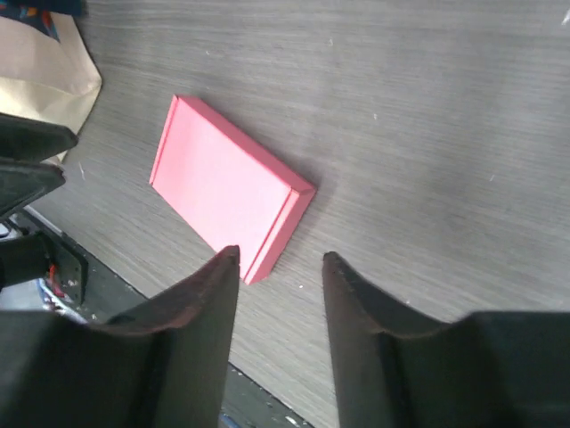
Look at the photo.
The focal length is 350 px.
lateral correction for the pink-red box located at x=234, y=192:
left
